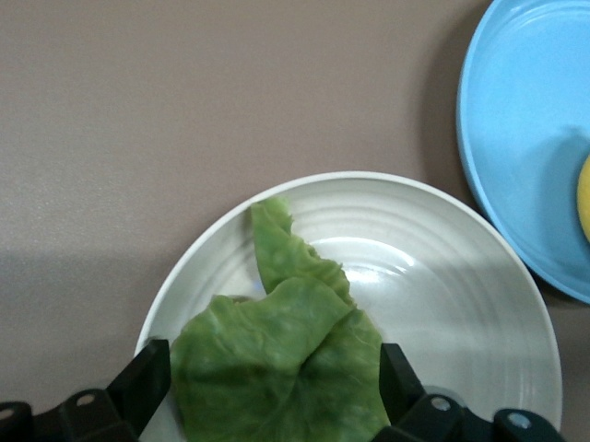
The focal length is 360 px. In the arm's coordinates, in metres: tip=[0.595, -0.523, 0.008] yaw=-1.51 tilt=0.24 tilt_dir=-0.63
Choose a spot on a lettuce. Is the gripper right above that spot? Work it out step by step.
Lettuce: at (277, 368)
Spot straight below the gripper: (275, 359)
Gap right in the picture ≈ 0.000 m
Gap up in the picture ≈ -0.002 m
Picture right, in the arm's axes = (cos(yaw), sin(yaw)) = (cos(-1.51), sin(-1.51)) = (0.061, -0.998)
Picture up, in the arm's axes = (-sin(yaw), cos(yaw)) = (0.998, 0.061)
Move = gap right · picture right + gap up · picture up = 0.000 · (0.061, -0.998) + (-0.002) · (0.998, 0.061) = (-0.002, 0.000) m
New position = tip + move = (0.595, -0.523) + (-0.002, 0.000) = (0.593, -0.523) m
Distance to move = √((-0.002)² + 0.000²) = 0.002 m
Lined up (within 0.02 m)? 0.002 < 0.02, so yes
